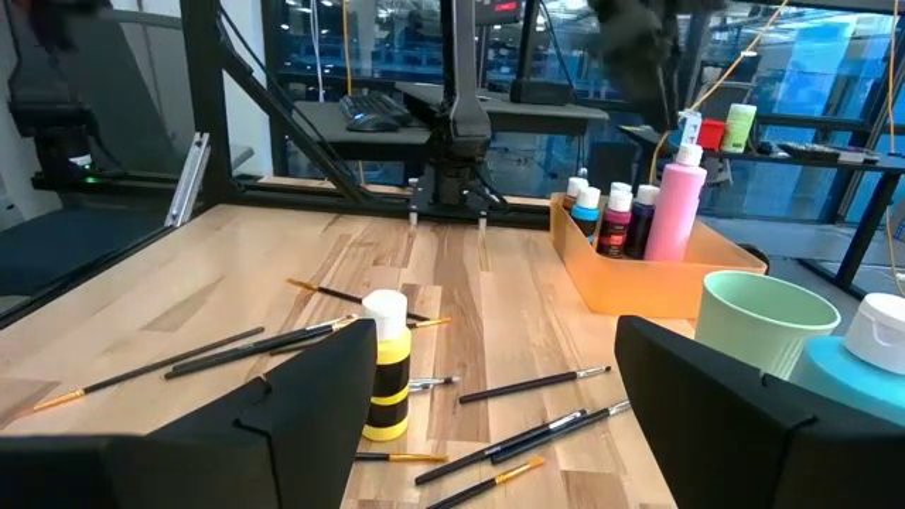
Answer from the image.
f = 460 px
Prompt: If someone crossed the green cup at column 750, row 325 over to the gripper's opposite side, would it move left or right as seen by the camera?
Response: Left

Prompt: Swiping on a touchscreen showing this image from the yellow bottle at column 385, row 304 straight over to the green cup at column 750, row 325, would the swipe go left or right?
Response: Right

